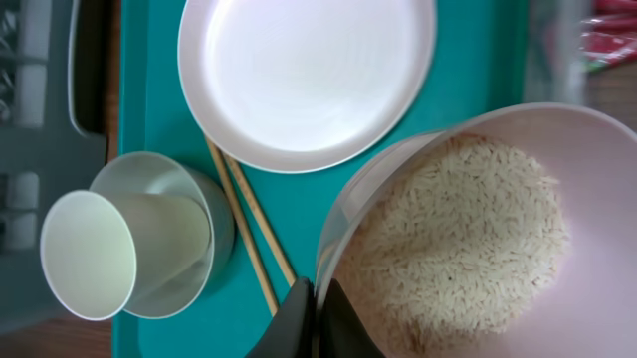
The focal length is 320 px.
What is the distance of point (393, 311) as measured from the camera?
0.12 m

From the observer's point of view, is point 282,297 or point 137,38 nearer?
point 282,297

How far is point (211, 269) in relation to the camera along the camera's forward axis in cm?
21.9

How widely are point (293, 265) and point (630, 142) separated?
20.4cm

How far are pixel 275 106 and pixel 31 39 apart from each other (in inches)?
7.52

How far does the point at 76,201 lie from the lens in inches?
7.62

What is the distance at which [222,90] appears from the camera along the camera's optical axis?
254 mm

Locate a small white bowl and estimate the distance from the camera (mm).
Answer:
(588, 288), 115 mm

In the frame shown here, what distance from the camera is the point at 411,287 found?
0.12 meters

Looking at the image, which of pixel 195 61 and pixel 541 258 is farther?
pixel 195 61

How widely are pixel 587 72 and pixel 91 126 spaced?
382 mm

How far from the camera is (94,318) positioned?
0.622ft

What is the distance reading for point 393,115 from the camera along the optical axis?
205 mm

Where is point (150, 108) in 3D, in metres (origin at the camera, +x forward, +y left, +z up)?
(0.284, 0.146, 0.061)

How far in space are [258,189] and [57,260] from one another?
13.7 cm

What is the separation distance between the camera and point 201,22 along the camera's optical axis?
25.5 centimetres

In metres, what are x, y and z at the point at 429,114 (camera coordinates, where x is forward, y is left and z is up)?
(0.216, -0.076, 0.042)

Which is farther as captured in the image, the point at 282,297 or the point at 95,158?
the point at 95,158
